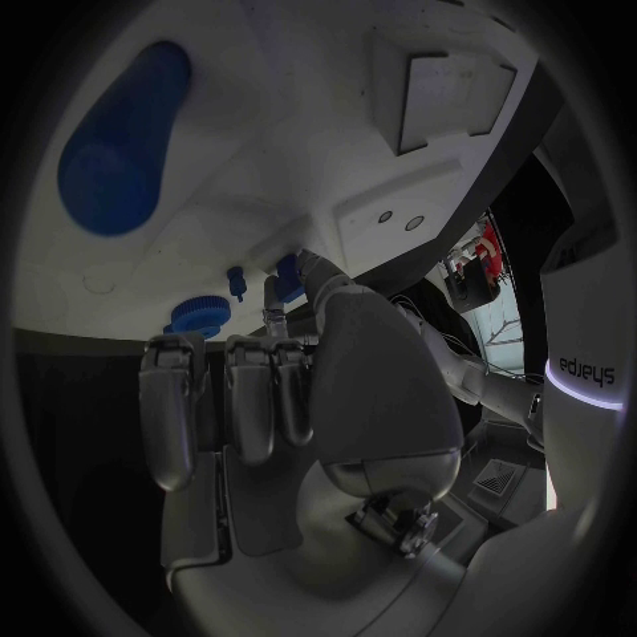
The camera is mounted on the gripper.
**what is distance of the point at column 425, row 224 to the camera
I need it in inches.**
6.8 inches.

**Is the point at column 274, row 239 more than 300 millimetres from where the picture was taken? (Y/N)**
N.

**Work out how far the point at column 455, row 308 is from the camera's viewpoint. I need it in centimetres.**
138.1 centimetres.

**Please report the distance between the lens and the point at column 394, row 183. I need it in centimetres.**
10.7 centimetres.

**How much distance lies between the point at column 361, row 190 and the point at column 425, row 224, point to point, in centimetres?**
11.9 centimetres.

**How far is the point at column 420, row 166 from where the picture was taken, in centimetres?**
9.8 centimetres.

